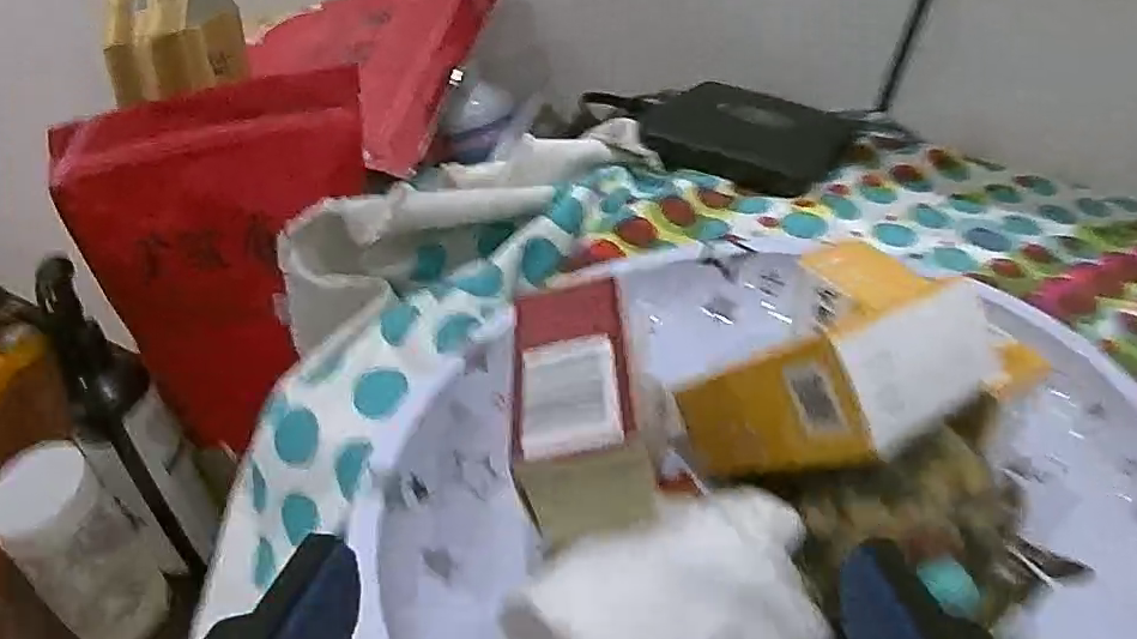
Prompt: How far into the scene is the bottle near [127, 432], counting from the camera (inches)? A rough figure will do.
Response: Roughly 13 in.

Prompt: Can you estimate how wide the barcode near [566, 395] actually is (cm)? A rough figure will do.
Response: 2 cm or so.

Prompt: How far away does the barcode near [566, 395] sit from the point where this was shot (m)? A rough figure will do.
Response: Somewhere near 0.16 m.

